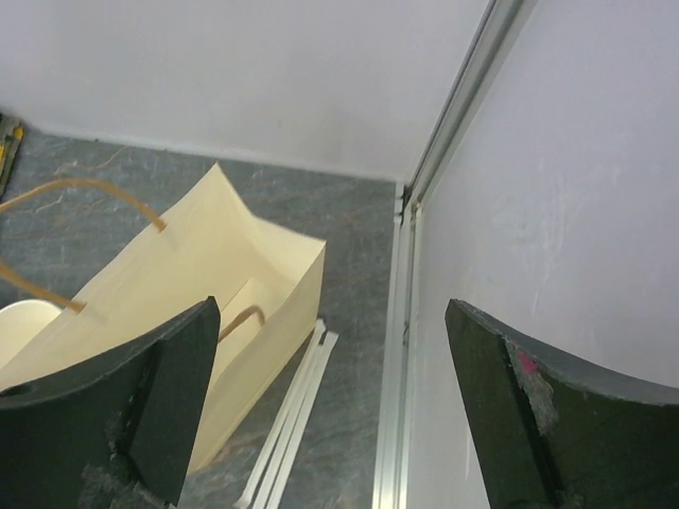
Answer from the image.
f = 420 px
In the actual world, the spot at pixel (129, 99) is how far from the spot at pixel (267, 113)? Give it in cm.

approx. 19 centimeters

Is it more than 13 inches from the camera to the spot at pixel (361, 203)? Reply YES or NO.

YES

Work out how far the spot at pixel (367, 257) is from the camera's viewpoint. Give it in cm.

approx. 59 centimeters

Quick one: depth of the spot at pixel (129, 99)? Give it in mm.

approx. 558 millimeters

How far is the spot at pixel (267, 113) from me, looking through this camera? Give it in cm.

approx. 55 centimeters

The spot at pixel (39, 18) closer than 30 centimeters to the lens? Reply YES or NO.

NO

